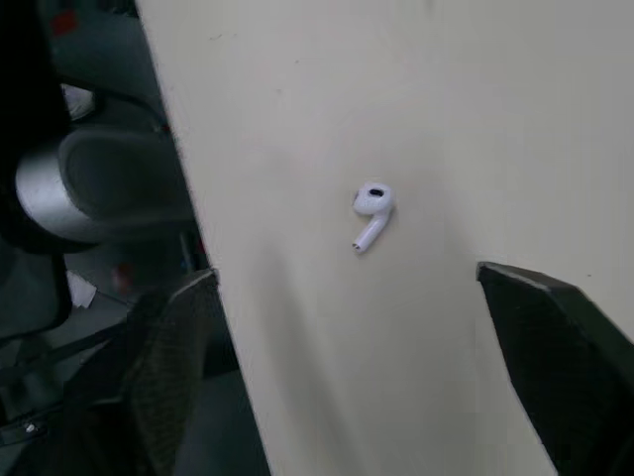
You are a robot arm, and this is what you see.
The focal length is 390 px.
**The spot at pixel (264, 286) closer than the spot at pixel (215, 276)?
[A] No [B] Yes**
[A]

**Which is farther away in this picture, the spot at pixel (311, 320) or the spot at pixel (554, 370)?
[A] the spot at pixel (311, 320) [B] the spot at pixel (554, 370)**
[A]

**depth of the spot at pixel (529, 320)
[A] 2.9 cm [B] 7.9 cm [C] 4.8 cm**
[B]

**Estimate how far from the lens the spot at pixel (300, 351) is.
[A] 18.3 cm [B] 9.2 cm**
[A]

